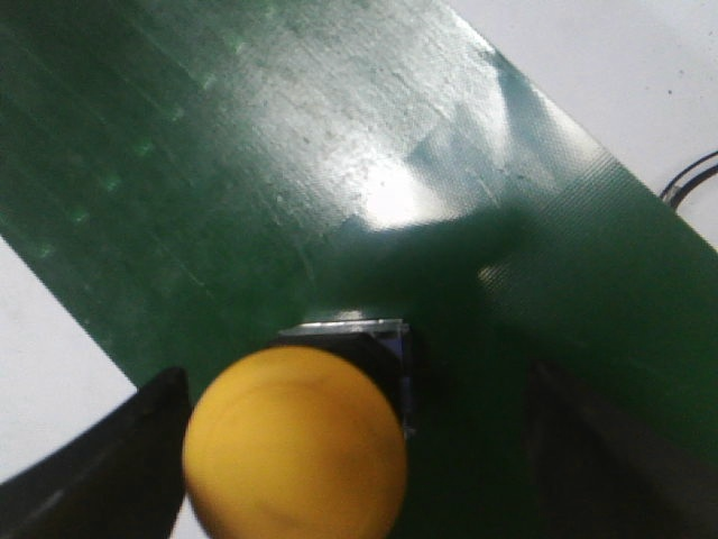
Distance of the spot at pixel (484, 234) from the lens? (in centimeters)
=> Approximately 15.9 centimeters.
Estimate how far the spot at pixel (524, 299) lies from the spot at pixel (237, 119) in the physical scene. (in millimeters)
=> It's about 100 millimeters.
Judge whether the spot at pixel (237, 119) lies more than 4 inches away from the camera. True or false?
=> True.
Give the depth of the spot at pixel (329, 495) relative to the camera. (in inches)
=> Roughly 3.4 inches.
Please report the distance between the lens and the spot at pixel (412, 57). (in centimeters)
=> I'd say 16.1 centimeters.
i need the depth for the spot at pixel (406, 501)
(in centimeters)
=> The depth is 16.2 centimeters.
